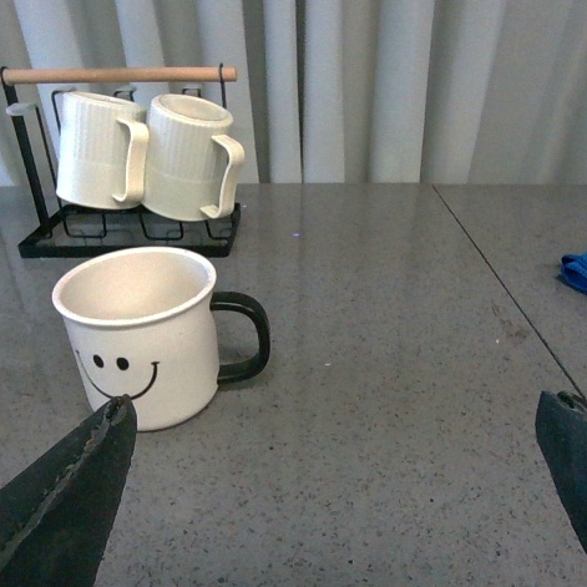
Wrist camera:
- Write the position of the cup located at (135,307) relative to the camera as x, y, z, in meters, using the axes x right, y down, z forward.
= -0.103, 0.009, 0.351
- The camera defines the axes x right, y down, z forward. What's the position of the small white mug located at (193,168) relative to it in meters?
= -0.081, -0.115, 0.458
